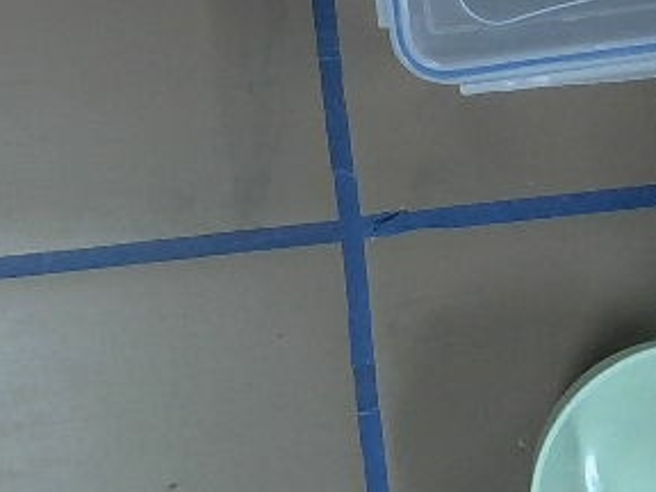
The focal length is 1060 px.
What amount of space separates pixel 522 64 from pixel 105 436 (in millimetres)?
254

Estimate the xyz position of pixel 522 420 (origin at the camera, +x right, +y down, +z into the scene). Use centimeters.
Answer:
(8.9, 7.9, 49.3)

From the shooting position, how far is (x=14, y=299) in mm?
481

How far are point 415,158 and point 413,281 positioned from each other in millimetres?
56

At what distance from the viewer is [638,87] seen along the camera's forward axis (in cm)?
46.8

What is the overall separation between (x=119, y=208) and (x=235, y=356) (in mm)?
85

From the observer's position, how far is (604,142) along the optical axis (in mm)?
472

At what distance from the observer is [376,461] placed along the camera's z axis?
19.50 inches

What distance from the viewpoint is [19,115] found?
468 millimetres

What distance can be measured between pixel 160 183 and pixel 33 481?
151mm

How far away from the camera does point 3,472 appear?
19.49 inches

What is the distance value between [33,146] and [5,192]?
0.024m

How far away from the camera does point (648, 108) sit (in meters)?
0.469

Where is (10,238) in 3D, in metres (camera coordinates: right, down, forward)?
(-0.143, -0.004, 0.477)

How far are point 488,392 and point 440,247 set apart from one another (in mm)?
71

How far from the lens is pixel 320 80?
18.36 inches

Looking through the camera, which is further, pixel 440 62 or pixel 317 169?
pixel 317 169

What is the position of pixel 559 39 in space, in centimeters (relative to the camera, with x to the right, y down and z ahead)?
(8.5, -7.6, 38.7)

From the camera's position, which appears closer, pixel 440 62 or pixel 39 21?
pixel 440 62

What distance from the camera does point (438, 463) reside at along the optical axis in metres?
0.496
